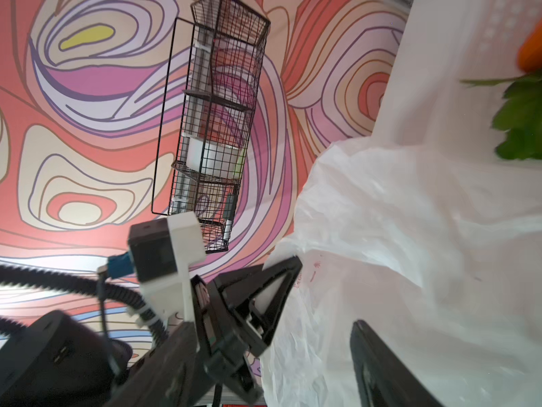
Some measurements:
the point at column 75, row 41 or the point at column 70, row 260 nearer to camera
(A) the point at column 75, row 41
(B) the point at column 70, row 260
A
So how far away from us is the point at column 95, row 195 in this picture?
(A) 497 millimetres
(B) 974 millimetres
A
Estimate the distance between the camera and the point at column 57, row 41.
(A) 122 millimetres
(B) 279 millimetres
(C) 422 millimetres
(D) 185 millimetres
C
how far apart the point at column 75, row 41 and the point at column 70, row 260
(A) 949 millimetres
(B) 636 millimetres
(C) 426 millimetres
(D) 285 millimetres
C
Estimate the camera's range to the point at column 131, row 55.
(A) 99 millimetres
(B) 446 millimetres
(C) 210 millimetres
B
Tell me how far into the scene the point at column 237, row 128 sits, measured from the camera.
(A) 499 millimetres
(B) 315 millimetres
(C) 199 millimetres
A
